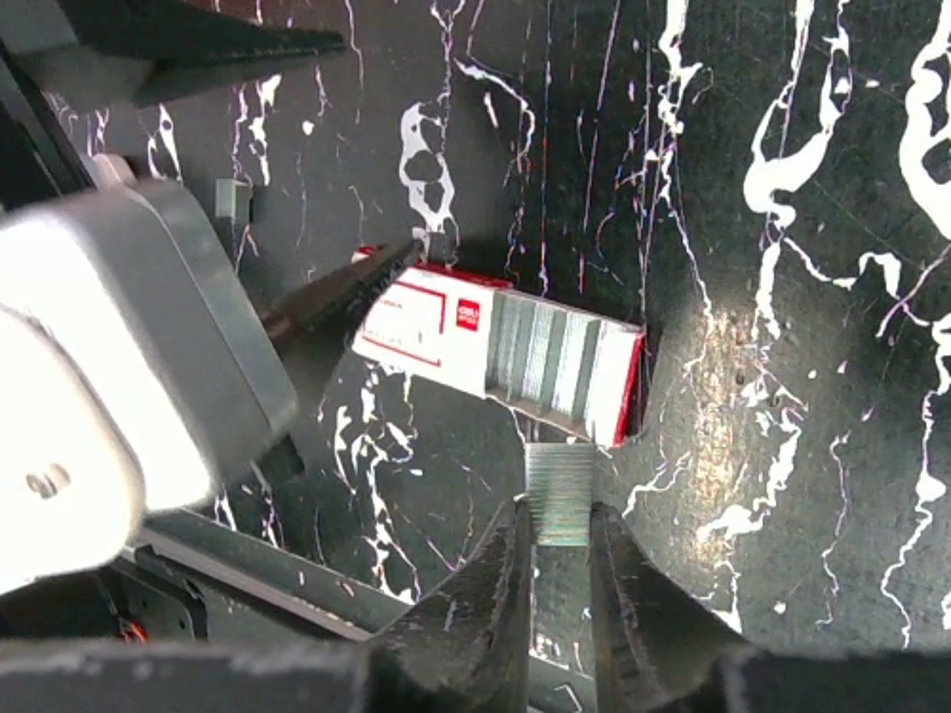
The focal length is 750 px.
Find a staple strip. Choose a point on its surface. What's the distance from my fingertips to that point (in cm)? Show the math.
Where the fingertips would meet: pixel (565, 527), depth ≈ 14.9 cm
Staple strip: pixel (562, 483), depth ≈ 14.2 cm
Forward = object depth - fingertip depth = 14.2 - 14.9 = -0.7 cm
Right of the fingertips ≈ -0.1 cm
Down from the fingertips ≈ -0.9 cm
Distance = √(forward² + right² + down²) = √((-0.7)² + (-0.1)² + (-0.9)²) = 1.1 cm
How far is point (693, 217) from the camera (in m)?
0.215
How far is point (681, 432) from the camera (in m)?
0.234
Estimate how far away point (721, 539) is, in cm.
23.6
